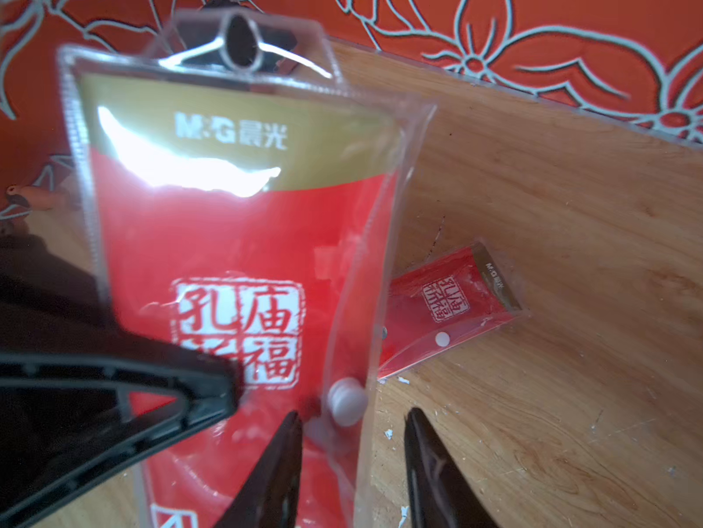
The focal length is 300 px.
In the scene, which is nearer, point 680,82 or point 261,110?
point 261,110

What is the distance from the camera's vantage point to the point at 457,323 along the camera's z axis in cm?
27.6

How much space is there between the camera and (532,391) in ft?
0.832

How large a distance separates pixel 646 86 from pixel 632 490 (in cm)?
36.6

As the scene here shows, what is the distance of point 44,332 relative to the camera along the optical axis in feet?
0.250

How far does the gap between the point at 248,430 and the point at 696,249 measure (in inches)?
15.75

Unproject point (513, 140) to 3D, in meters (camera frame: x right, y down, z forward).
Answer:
(0.195, -0.139, 0.350)

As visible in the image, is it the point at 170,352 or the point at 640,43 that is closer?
the point at 170,352

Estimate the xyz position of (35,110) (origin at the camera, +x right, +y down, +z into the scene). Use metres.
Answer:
(-0.477, -0.217, 0.447)

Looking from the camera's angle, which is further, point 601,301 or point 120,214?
point 601,301

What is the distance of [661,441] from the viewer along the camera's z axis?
0.745 feet

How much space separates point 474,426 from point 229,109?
278 millimetres

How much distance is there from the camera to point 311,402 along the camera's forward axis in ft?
0.338

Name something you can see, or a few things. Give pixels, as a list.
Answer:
- white snap button [347,401]

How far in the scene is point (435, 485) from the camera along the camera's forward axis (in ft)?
0.217

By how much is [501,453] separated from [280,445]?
9.33 inches

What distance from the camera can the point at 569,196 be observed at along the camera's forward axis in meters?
0.312

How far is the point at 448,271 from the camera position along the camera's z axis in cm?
29.9
